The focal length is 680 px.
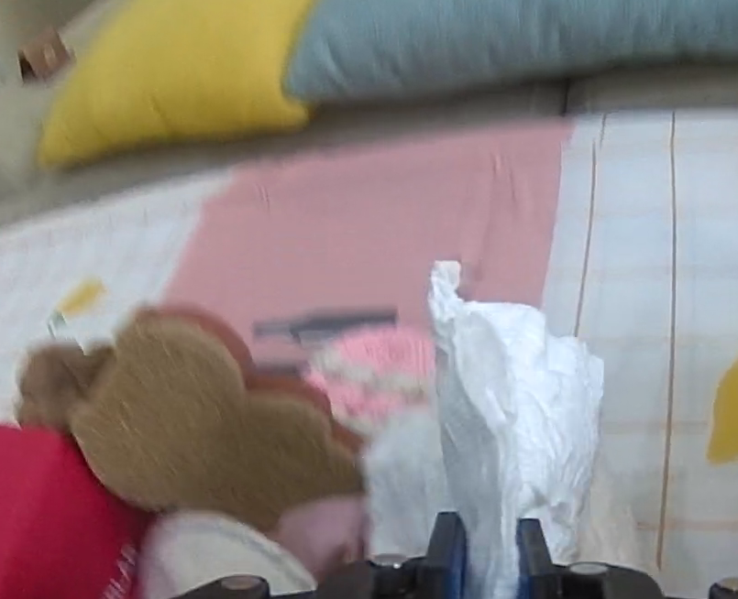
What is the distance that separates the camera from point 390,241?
44.4 cm

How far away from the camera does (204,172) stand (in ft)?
2.127

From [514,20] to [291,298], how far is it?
0.260 metres

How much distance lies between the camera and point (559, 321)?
34.7 centimetres

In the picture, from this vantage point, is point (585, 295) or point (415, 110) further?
point (415, 110)

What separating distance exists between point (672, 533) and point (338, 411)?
0.158m

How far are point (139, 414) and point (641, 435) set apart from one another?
0.211 m

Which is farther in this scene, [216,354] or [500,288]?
[500,288]

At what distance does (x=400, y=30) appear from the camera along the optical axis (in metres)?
0.518

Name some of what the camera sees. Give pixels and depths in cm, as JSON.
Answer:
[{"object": "crumpled white tissue-like cloth", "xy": [516, 415], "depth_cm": 13.0}, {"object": "pink panel", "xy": [372, 212], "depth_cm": 47.3}]

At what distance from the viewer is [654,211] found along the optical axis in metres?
0.372

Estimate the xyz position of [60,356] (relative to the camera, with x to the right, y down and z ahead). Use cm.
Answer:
(-13.7, 2.2, 28.1)

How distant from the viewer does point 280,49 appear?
0.590m

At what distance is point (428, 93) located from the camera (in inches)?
21.69

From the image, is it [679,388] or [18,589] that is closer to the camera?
[18,589]

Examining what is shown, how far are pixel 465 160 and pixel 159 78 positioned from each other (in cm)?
35.4

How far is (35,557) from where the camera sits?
0.754ft

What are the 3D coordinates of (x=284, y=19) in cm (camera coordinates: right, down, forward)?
(-8.6, -26.1, 60.5)
